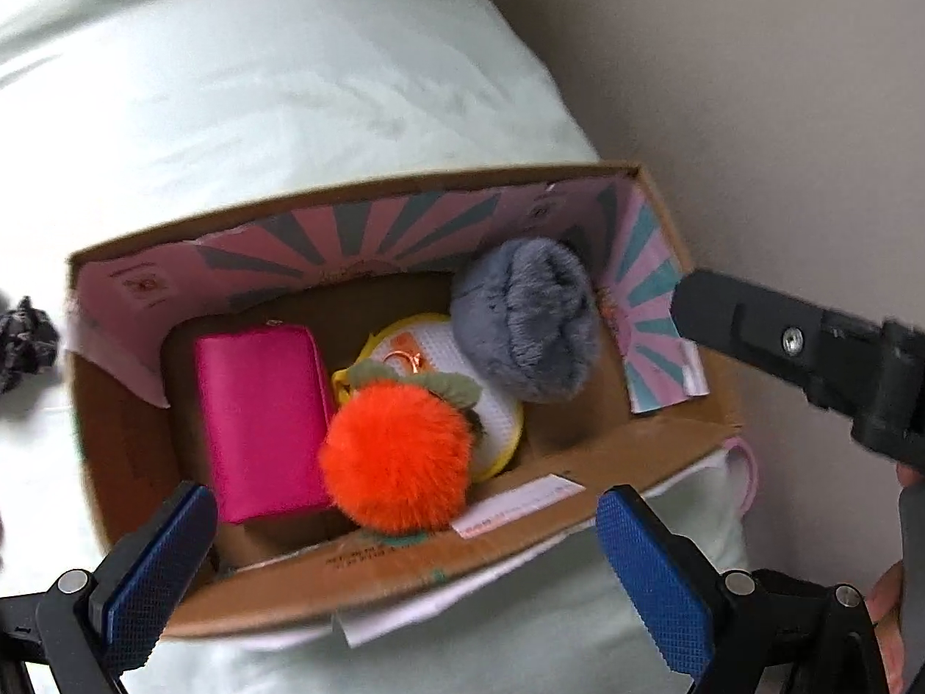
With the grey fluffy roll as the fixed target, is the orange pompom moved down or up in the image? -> up
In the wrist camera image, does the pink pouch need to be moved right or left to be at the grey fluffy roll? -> right
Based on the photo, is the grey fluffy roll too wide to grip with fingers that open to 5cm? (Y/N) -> Y
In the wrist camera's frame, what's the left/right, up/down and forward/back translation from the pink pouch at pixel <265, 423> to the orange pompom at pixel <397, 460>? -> 6.7cm to the right; 1.3cm down; 2.1cm back
